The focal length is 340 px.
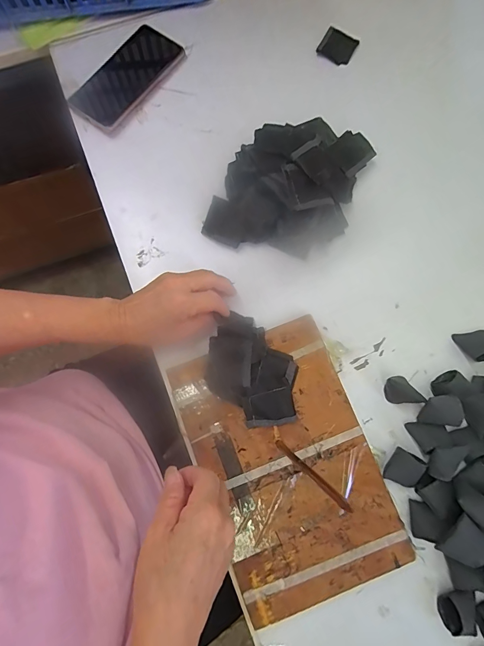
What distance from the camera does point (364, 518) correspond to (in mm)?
356

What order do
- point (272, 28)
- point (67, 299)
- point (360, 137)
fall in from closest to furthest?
point (67, 299)
point (360, 137)
point (272, 28)

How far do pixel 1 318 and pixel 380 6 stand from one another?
645 millimetres

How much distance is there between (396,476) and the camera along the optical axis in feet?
1.185

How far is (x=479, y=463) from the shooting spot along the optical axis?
1.190 feet

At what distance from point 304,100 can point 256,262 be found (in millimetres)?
248

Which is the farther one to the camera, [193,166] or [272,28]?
[272,28]

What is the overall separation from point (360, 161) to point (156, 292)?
302 mm

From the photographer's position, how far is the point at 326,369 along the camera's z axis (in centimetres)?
38.6

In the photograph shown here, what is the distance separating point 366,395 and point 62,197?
2.733 ft

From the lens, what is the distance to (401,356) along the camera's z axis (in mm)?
401

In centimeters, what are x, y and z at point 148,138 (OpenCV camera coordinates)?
(-12.3, -24.3, 45.3)

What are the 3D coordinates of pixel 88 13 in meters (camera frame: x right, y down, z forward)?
(-0.221, -0.446, 0.496)

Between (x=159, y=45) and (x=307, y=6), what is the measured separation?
0.237 metres

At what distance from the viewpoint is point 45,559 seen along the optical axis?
0.755 ft

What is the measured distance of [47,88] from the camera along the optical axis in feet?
2.749

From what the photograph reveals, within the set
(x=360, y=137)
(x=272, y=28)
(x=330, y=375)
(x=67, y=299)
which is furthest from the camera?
(x=272, y=28)

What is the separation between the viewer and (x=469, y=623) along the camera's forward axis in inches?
13.17

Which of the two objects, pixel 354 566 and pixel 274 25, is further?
pixel 274 25

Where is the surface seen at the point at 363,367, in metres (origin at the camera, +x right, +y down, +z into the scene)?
(0.141, 0.051, 0.399)

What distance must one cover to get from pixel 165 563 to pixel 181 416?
0.521 ft

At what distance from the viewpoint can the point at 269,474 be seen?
364 millimetres

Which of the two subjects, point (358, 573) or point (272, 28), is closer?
point (358, 573)
